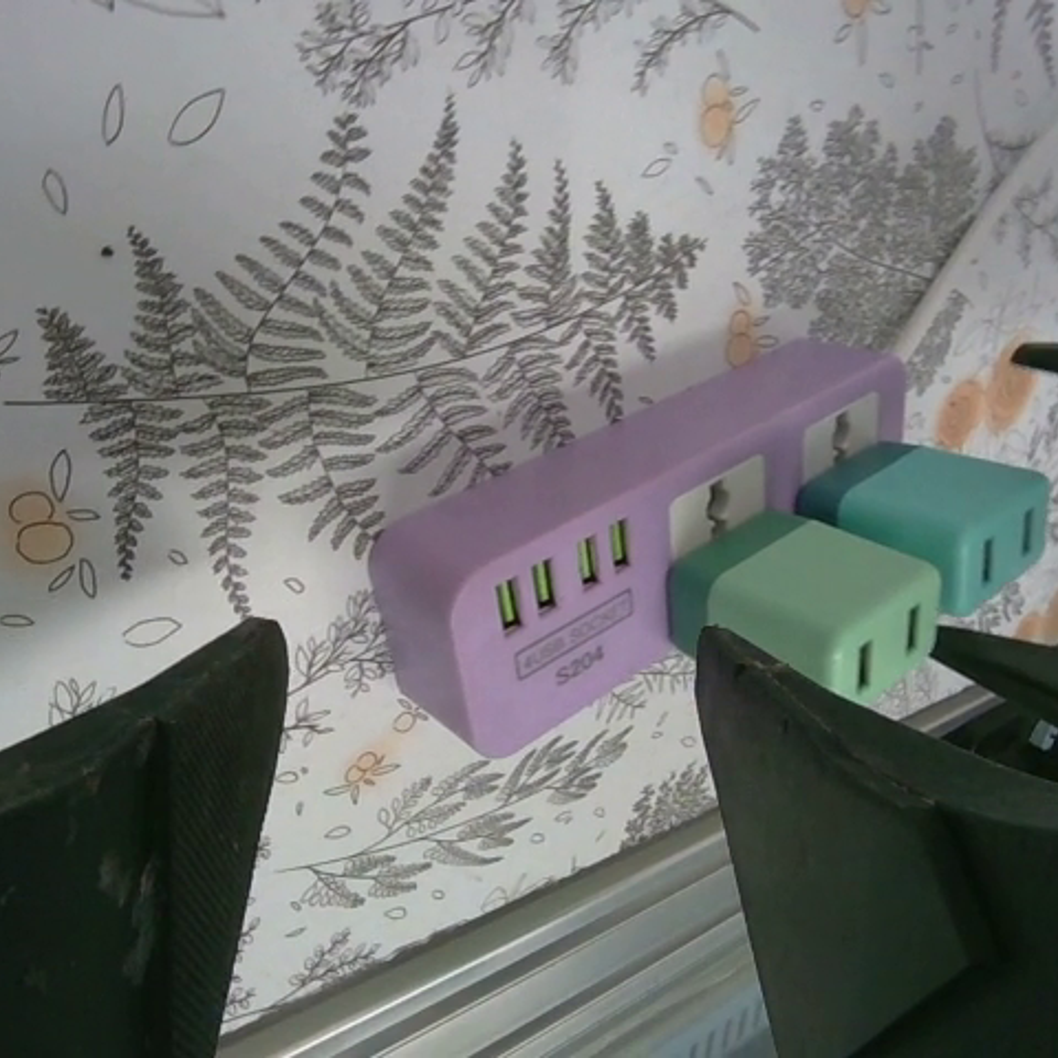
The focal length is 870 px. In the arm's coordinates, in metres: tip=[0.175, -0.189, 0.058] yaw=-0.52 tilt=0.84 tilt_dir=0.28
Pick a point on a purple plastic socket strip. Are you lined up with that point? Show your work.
Purple plastic socket strip: at (501, 684)
Where the gripper would land if lowered straight down: (348, 562)
Offset right in the image ≈ 0.018 m
Offset up in the image ≈ -0.022 m
Image right, in the arm's axes = (cos(yaw), sin(yaw)) = (cos(-0.52), sin(-0.52)) = (0.868, -0.497)
Image up, in the arm's axes = (-sin(yaw), cos(yaw)) = (0.497, 0.868)
Move = offset right × image right + offset up × image up = 0.018 × (0.868, -0.497) + (-0.022) × (0.497, 0.868) = (0.005, -0.028) m
Goal = tip + move = (0.175, -0.189) + (0.005, -0.028) = (0.180, -0.217) m
Distance to move = √(0.005² + (-0.028)²) = 0.028 m
Lined up (within 0.02 m)? 0.028 ≥ 0.02, so no
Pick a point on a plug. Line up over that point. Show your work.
Plug: at (957, 512)
Where the gripper would land if lowered straight down: (348, 562)
Offset right in the image ≈ 0.118 m
Offset up in the image ≈ 0.007 m
Image right, in the arm's axes = (cos(yaw), sin(yaw)) = (cos(-0.52), sin(-0.52)) = (0.868, -0.497)
Image up, in the arm's axes = (-sin(yaw), cos(yaw)) = (0.497, 0.868)
Move = offset right × image right + offset up × image up = 0.118 × (0.868, -0.497) + 0.007 × (0.497, 0.868) = (0.106, -0.053) m
Goal = tip + move = (0.175, -0.189) + (0.106, -0.053) = (0.281, -0.242) m
Distance to move = √(0.106² + (-0.053)²) = 0.119 m
Already lined up (within 0.02 m)? 0.119 ≥ 0.02, so no
